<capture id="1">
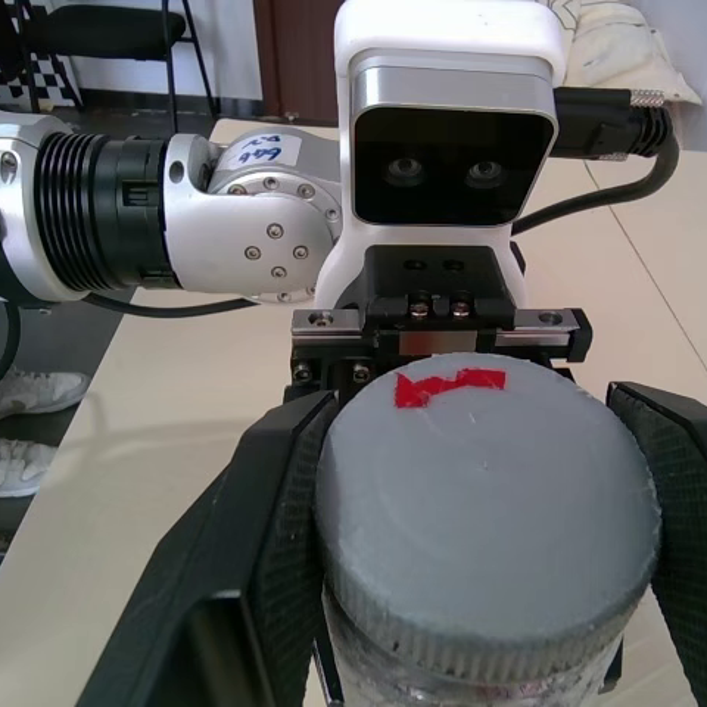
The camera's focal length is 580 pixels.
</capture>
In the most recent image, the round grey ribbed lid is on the right.
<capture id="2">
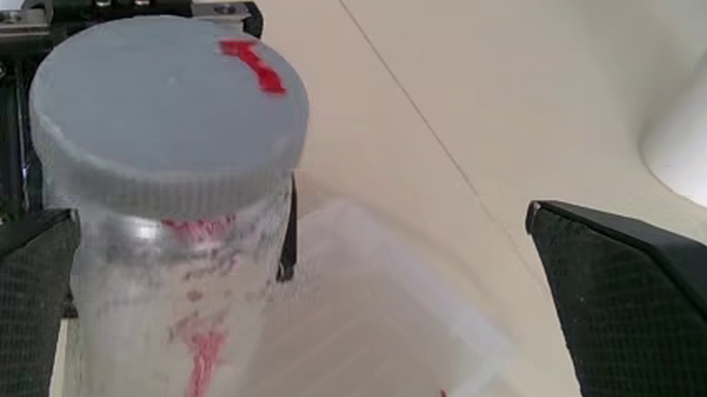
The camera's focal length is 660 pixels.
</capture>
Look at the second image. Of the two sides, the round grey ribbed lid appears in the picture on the left.
